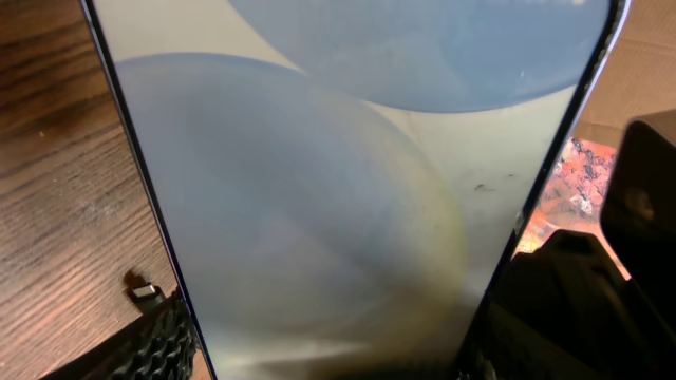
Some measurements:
### Are my finger tips less than 7.5 centimetres off from the phone at (338, 190)? (Y/N)
Y

